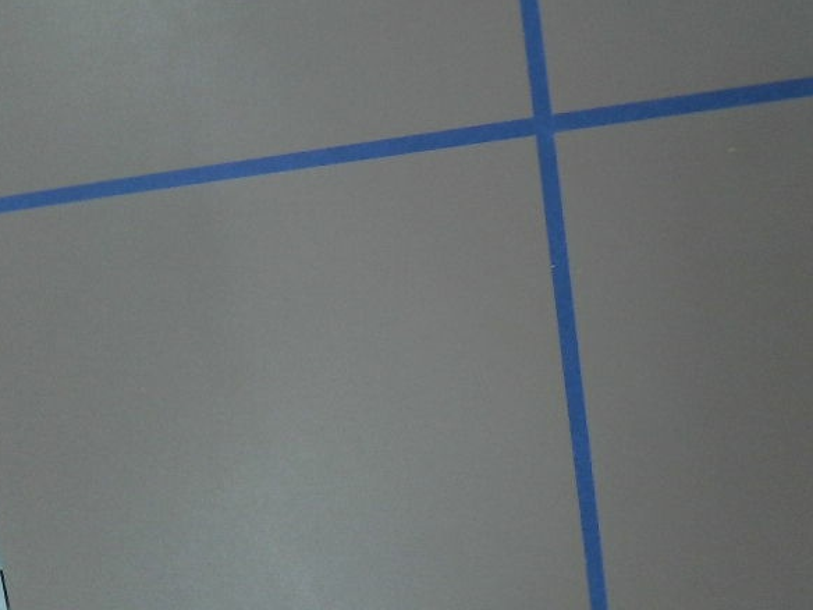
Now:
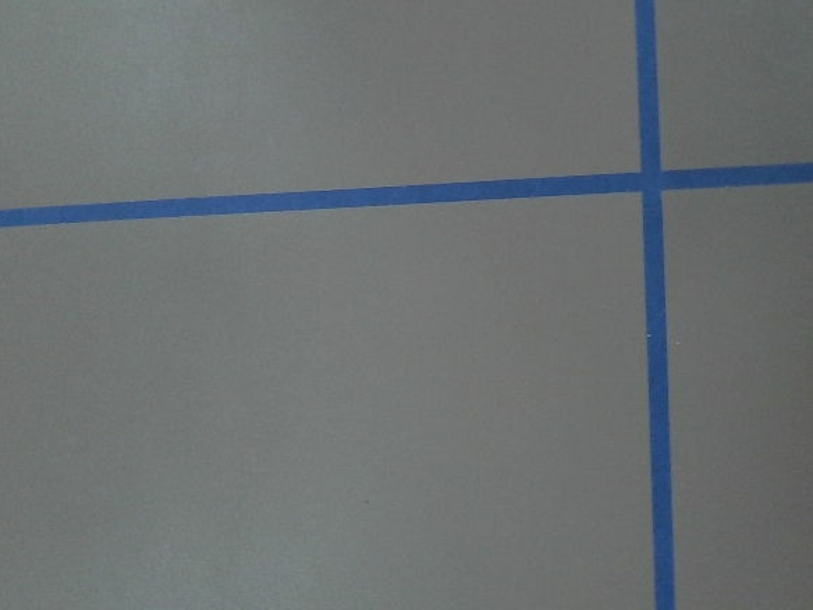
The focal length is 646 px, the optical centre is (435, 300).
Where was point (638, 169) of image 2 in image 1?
[531, 114]
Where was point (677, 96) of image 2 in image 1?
[562, 43]
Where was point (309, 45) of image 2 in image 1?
[227, 29]
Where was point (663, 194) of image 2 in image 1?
[555, 136]
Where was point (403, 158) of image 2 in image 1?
[321, 125]
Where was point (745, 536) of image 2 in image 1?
[649, 436]
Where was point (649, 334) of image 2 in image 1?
[552, 266]
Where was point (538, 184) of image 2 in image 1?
[442, 138]
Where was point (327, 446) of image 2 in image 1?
[285, 386]
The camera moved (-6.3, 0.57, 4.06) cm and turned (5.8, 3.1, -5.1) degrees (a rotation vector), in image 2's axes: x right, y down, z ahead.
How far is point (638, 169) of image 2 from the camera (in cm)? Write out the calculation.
In image 1: (531, 114)
Lens distortion: small
Corrected for the turn = (531, 114) rotated by (-5.8, -3.1, 5.1) degrees = (507, 191)
Parallax in x = 507 − 638 = -131 px
Pixels from centre = 507 − 435 = 72 px
Depth = (focal length × move right − pixels from centre × move ahead) ÷ parallax = (646 × (-6.3) − 72 × 4.06) ÷ (-131) = (-4069.8 − 292.32) ÷ (-131) = -4362.12 ÷ (-131) = 33.3 cm
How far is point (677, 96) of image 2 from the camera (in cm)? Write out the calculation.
In image 1: (562, 43)
Lens distortion: small
Corrected for the turn = (562, 43) rotated by (-5.8, -3.1, 5.1) degrees = (541, 128)
Parallax in x = 541 − 677 = -136 px
Pixels from centre = 541 − 435 = 106 px
Depth = (focal length × move right − pixels from centre × move ahead) ÷ parallax = (646 × (-6.3) − 106 × 4.06) ÷ (-136) = (-4069.8 − 430.36) ÷ (-136) = -4500.16 ÷ (-136) = 33.1 cm
